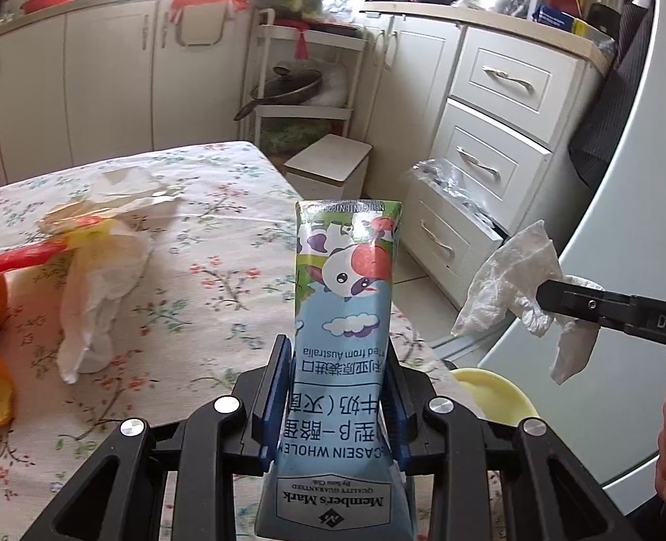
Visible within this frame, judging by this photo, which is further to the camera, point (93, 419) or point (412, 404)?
point (93, 419)

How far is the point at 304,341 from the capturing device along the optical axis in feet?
0.32

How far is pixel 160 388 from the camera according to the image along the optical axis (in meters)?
0.15

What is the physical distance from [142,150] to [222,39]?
53.9 cm

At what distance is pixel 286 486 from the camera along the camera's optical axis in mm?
81

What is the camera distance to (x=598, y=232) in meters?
0.35

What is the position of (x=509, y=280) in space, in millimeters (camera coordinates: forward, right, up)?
(173, 107, -6)

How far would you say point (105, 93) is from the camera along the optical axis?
815 millimetres

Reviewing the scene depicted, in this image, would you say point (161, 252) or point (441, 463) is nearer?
point (441, 463)

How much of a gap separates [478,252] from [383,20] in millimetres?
829

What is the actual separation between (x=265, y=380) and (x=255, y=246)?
7.16 inches

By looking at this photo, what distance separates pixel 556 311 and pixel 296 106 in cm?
104.4

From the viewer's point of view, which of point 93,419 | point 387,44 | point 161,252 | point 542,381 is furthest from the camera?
point 387,44

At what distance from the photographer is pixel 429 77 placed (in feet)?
2.45

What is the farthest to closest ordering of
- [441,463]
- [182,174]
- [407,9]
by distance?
[407,9], [182,174], [441,463]

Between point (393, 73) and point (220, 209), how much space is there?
2.831ft

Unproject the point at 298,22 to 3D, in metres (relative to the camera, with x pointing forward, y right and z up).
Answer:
(0.772, -0.106, 0.772)

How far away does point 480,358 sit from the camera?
758mm

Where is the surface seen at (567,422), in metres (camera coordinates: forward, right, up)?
(0.413, 0.426, -0.279)

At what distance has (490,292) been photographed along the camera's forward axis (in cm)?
16.9

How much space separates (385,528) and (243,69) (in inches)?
51.65

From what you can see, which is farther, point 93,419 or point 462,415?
point 93,419

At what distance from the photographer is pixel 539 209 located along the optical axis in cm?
60.7
